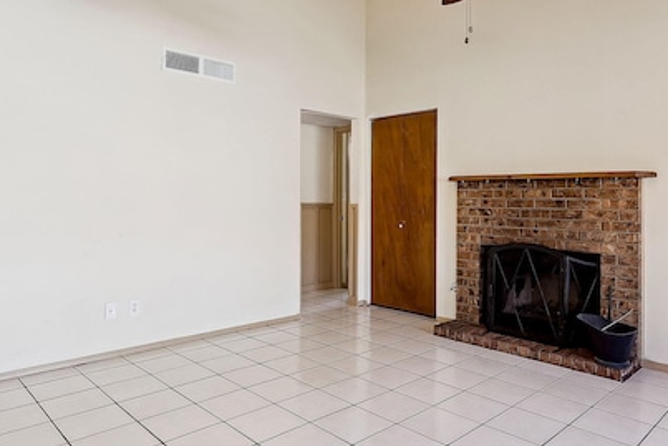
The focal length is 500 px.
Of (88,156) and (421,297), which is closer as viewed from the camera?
(88,156)

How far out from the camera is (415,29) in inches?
197

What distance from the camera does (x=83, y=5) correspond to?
363cm

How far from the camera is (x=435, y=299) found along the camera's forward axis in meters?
5.00

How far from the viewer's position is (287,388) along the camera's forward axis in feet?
10.7

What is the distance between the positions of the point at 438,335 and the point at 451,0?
109 inches

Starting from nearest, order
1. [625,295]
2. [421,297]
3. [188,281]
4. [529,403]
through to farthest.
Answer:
[529,403] < [625,295] < [188,281] < [421,297]

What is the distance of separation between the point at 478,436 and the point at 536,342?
5.42 feet

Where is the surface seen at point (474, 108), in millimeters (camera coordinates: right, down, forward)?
(1304, -1056, 4519)

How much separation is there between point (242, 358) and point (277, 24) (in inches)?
120

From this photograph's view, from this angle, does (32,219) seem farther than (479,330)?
No

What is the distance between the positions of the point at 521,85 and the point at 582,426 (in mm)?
2731

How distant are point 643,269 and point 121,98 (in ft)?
13.3

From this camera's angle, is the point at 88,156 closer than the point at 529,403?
No

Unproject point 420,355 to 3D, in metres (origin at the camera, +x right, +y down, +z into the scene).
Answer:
(0.68, 1.02, 3.90)

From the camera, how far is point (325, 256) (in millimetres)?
6645

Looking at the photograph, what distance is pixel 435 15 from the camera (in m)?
4.80

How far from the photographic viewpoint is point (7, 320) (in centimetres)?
345

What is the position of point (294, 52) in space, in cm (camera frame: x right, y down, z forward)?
(-38, -168, 489)

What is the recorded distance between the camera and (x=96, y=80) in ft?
12.2

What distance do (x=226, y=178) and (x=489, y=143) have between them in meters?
2.37

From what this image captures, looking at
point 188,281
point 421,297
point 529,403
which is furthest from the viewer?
point 421,297

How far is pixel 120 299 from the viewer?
3925mm
